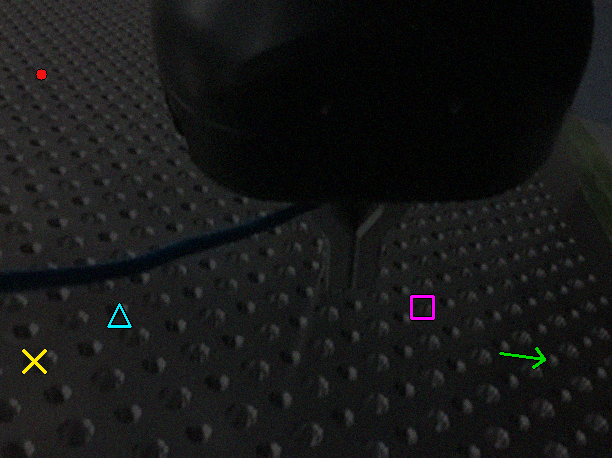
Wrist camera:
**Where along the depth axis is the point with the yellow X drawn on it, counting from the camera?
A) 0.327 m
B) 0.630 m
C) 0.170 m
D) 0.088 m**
C)

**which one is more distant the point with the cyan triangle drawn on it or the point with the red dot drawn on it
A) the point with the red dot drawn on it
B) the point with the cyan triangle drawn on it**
A)

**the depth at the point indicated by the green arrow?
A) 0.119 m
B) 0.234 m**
B)

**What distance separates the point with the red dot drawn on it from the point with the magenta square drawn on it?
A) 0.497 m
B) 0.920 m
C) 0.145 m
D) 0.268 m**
D)

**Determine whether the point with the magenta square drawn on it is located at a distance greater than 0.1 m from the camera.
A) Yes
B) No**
A)

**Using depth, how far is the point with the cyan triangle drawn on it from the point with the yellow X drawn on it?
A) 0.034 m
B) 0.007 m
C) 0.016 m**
A)

